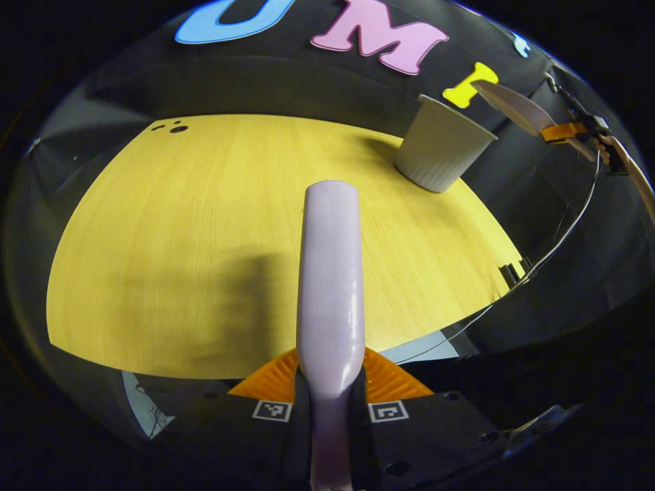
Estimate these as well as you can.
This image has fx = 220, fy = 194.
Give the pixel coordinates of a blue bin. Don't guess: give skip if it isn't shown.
skip
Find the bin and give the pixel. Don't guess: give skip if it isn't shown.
x=441, y=153
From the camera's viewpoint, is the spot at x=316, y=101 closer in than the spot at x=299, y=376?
no
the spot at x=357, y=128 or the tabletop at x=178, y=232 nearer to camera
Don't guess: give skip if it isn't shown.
the tabletop at x=178, y=232
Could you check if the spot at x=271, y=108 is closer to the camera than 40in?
yes
